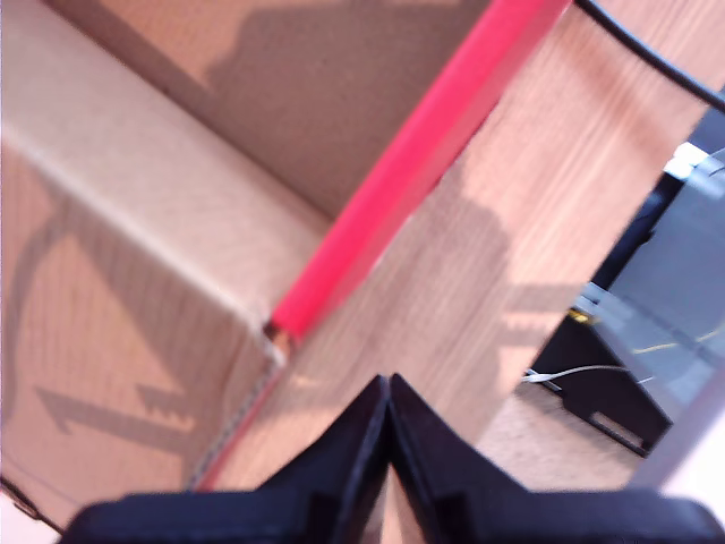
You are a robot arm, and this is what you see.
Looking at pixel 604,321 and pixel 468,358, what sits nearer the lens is pixel 468,358.
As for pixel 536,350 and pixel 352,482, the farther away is pixel 536,350.
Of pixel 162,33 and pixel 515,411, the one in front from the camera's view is pixel 162,33.
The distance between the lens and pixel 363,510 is 89 millimetres.
